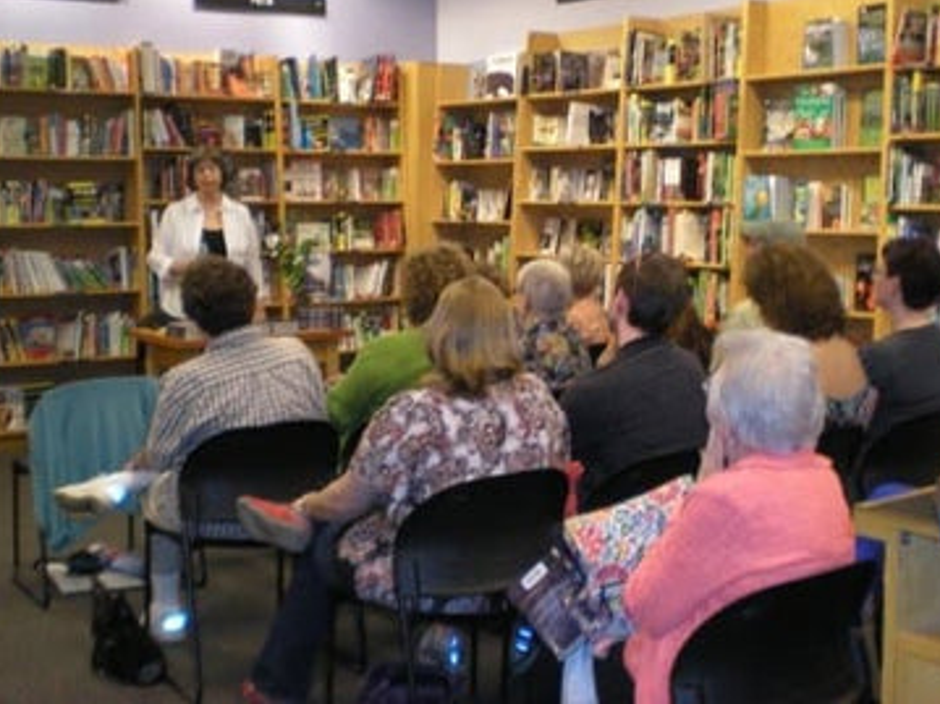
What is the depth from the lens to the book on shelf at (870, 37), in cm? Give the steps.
Edges: (871, 4), (871, 64)
Actual span parallel to the image plane ≈ 29.5 cm
Span in pixels = 64 − 4 = 60 px
Focal length ≈ 1350 px
Distance from the camera = focal length × actual span / span in pixels = 1350 × 29.5 / 60 = 663.8 cm
